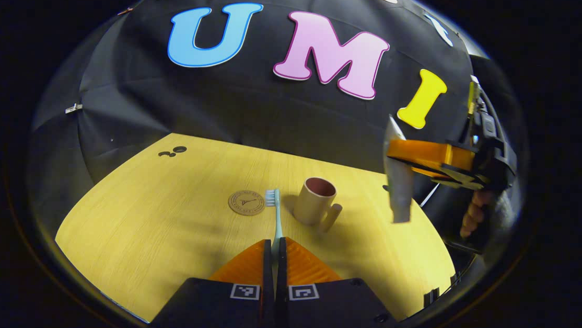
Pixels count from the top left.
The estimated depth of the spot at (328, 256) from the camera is 29 cm.
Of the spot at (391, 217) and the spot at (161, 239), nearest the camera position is the spot at (161, 239).
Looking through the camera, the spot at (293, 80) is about 47 cm away.
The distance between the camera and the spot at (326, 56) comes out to 41 cm.
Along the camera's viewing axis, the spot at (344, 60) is 41 cm out.
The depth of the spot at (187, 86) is 47 cm.
